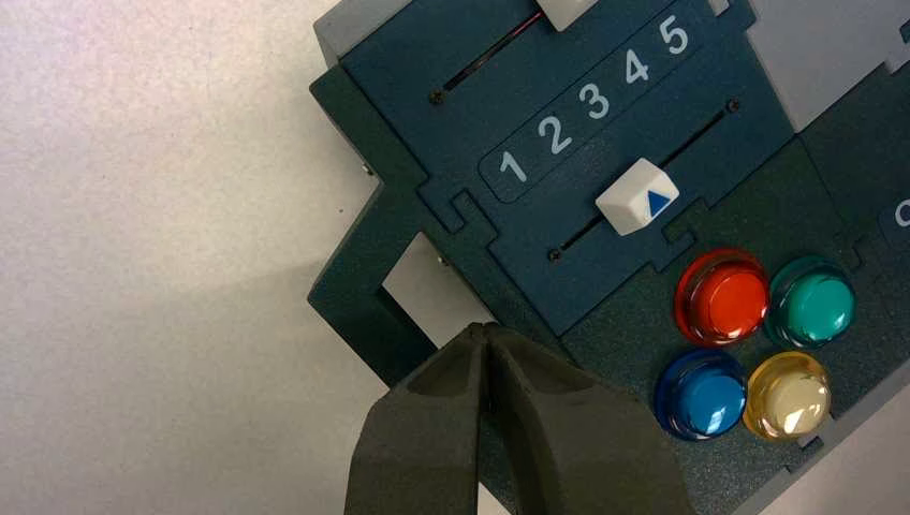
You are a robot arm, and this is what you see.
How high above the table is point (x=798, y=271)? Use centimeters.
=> It's 9.1 cm up.
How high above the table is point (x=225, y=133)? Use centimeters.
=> Its height is 0.0 cm.
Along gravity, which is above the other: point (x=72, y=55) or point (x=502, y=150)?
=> It's point (x=502, y=150).
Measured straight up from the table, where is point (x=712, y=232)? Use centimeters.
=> Its height is 8.8 cm.
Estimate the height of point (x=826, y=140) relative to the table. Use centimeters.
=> It's 8.8 cm up.
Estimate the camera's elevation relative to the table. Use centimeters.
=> The camera is at 21.6 cm.
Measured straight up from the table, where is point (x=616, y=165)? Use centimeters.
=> It's 8.9 cm up.
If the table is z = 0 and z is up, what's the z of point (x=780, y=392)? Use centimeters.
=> Its height is 9.5 cm.
